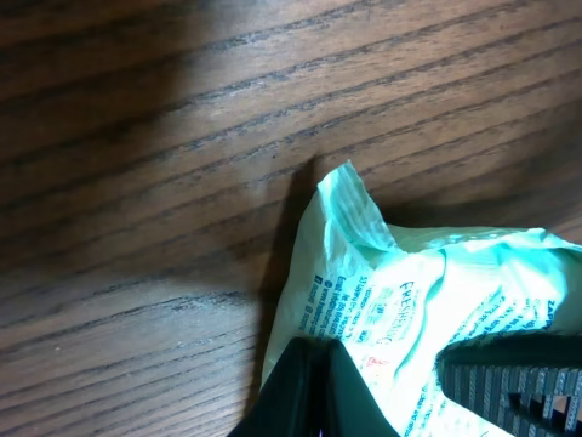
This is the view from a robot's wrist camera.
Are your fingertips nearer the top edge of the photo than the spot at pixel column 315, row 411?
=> yes
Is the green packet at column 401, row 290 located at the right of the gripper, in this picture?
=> yes
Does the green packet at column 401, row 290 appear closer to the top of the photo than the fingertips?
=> yes
